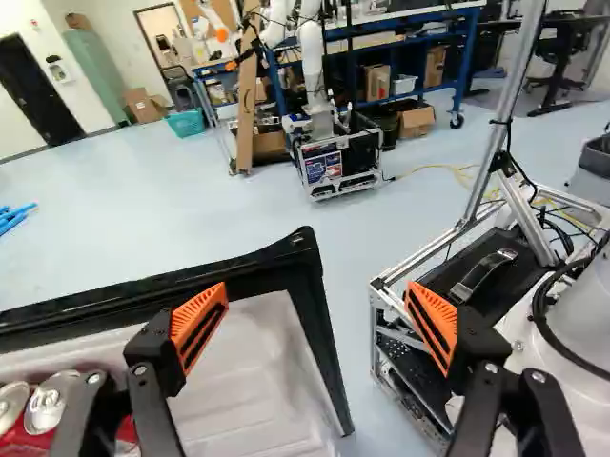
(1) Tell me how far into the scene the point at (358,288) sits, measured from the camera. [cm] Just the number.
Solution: 109.0
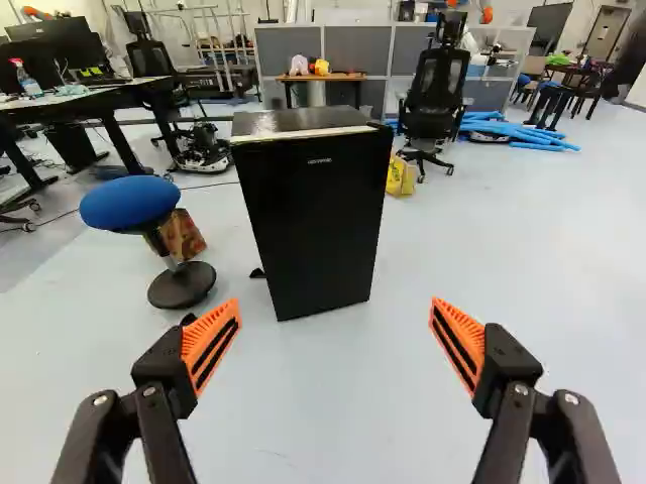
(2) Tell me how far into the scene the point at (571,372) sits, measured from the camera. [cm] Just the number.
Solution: 91.1
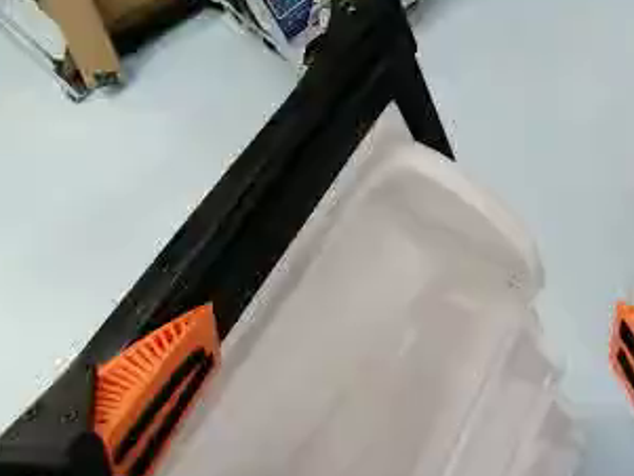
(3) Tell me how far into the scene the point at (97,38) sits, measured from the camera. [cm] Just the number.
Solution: 196.6
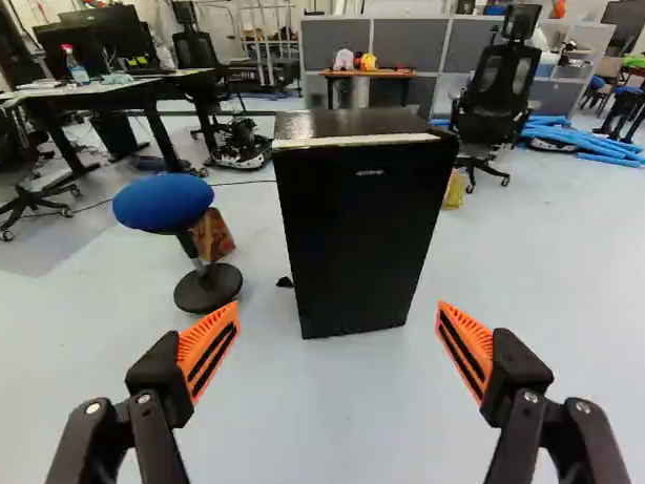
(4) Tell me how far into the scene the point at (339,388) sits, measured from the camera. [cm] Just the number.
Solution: 87.5
